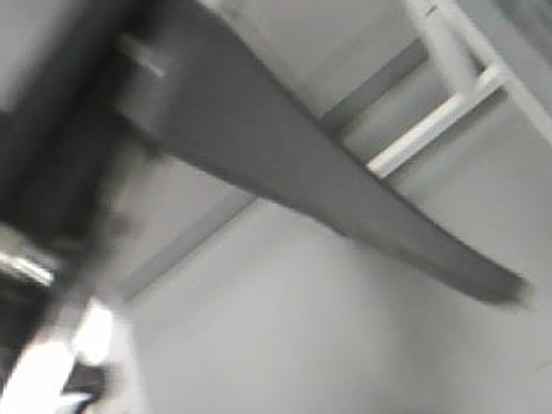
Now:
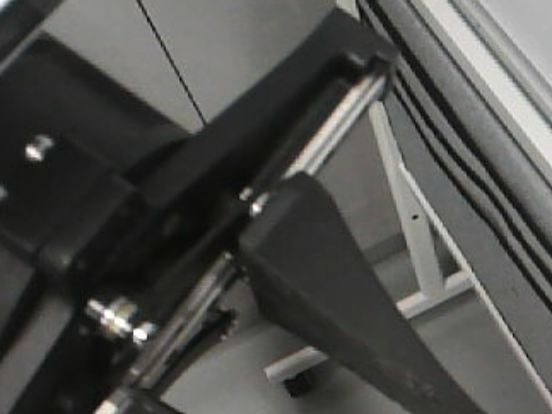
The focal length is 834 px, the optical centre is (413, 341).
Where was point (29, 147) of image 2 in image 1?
out of view
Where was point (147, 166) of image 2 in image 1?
moved
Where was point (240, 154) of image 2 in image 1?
moved
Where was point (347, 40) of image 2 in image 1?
out of view
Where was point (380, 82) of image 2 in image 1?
out of view
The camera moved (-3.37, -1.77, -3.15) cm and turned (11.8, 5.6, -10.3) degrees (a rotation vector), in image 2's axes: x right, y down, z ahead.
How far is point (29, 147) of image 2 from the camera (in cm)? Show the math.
Match in image 1: out of view, so can't triangulate
Depth ≈ 15.0 cm
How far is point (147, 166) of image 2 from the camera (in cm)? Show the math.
Match in image 1: it moved, so can't triangulate
Depth ≈ 16.0 cm
